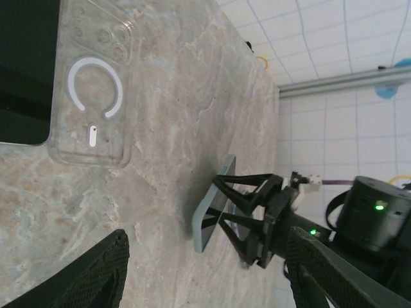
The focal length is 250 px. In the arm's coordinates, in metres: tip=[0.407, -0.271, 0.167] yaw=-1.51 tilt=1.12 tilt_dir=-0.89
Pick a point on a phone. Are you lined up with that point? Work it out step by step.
Phone: pixel (209, 215)
Going straight down, the gripper lands at: (18, 210)
Error right in the image: about 0.197 m
Error up in the image: about -0.027 m
Image right, in the arm's axes = (cos(yaw), sin(yaw)) = (cos(-1.51), sin(-1.51)) = (0.061, -0.998)
Image up, in the arm's axes = (-sin(yaw), cos(yaw)) = (0.998, 0.061)
Move = error right * image right + error up * image up = 0.197 * (0.061, -0.998) + (-0.027) * (0.998, 0.061) = (-0.015, -0.198) m
Goal = tip + move = (0.407, -0.271) + (-0.015, -0.198) = (0.392, -0.469) m
Distance to move = sqrt((-0.015)^2 + (-0.198)^2) = 0.199 m
Lined up (within 0.02 m)? 0.199 >= 0.02, so no
